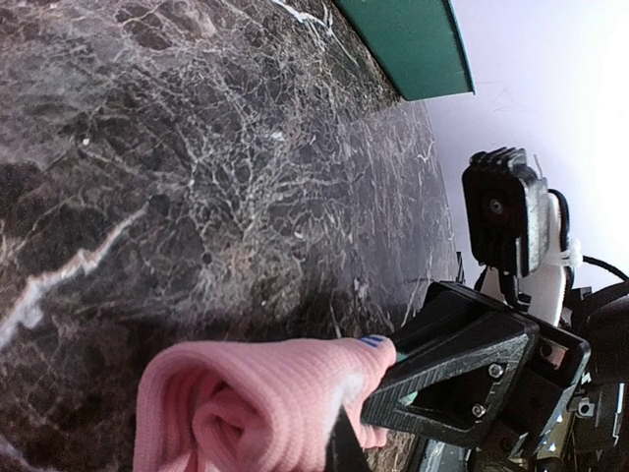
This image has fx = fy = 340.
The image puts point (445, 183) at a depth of 609 millimetres.
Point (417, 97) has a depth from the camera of 341 millimetres.
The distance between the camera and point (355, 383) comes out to 90 millimetres.
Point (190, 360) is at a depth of 65 millimetres.
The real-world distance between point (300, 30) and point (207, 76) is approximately 91 millimetres.
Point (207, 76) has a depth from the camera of 99 millimetres.
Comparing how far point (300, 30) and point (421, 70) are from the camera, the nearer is point (300, 30).
